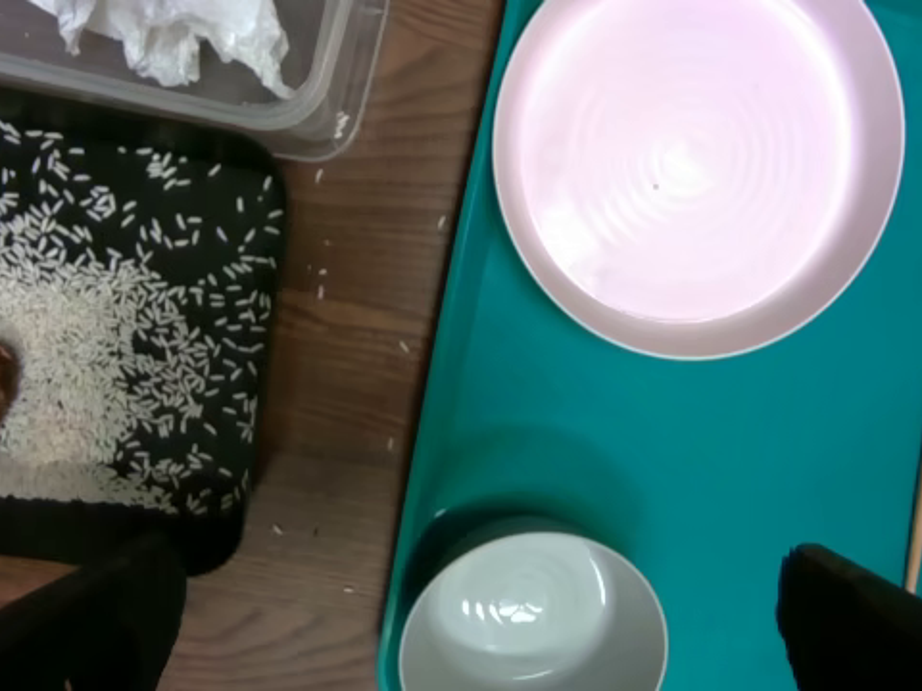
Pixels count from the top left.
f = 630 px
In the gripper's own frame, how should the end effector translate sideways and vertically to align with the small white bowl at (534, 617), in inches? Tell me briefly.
It's 1.1 inches right and 7.6 inches down.
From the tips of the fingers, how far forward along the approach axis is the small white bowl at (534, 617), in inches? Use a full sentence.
The along-axis distance from the fingertips to the small white bowl at (534, 617) works out to 6.2 inches.
